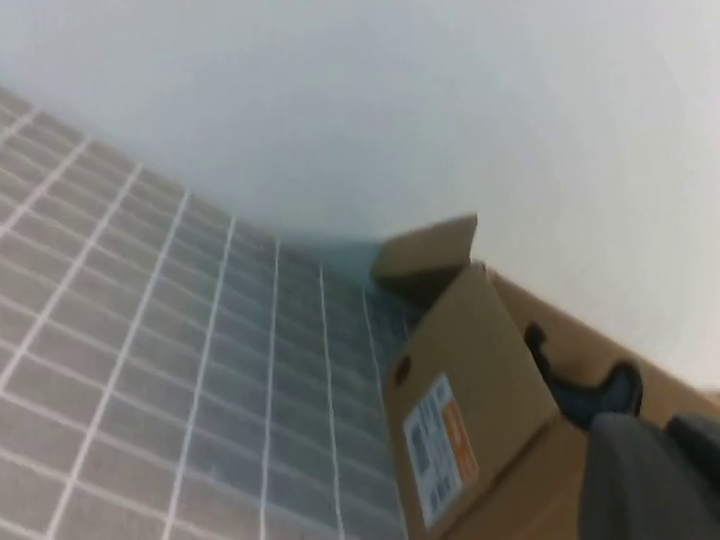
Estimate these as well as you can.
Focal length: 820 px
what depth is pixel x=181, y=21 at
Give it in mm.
approx. 716 mm
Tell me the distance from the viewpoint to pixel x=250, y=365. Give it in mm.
approx. 558 mm
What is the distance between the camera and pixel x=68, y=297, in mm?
approx. 502 mm
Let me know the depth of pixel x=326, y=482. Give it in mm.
approx. 486 mm
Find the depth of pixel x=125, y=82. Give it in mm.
approx. 736 mm
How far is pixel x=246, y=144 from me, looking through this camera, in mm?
approx. 766 mm
